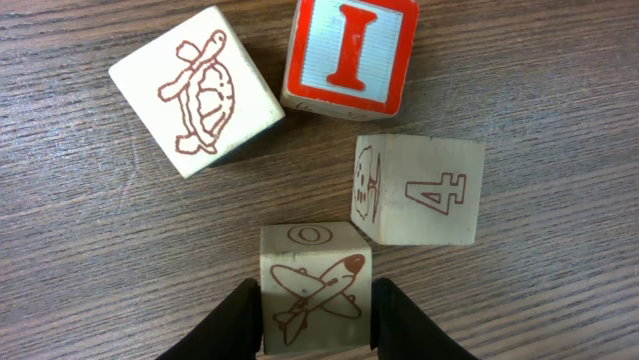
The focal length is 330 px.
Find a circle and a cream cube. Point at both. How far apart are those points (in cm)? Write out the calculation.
Circle: at (307, 234), depth: about 10.2 cm
Cream cube: at (417, 171), depth: about 8.7 cm
Offset in the image plane: about 3.6 cm
Depth offset = 10.2 - 8.7 = 1.5 cm
Total distance = sqrt(offset in the image plane^2 + depth offset^2) = sqrt(3.6^2 + 1.5^2) = 3.9 cm
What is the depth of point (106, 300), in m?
0.107
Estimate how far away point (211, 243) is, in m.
0.110
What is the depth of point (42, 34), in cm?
9.4
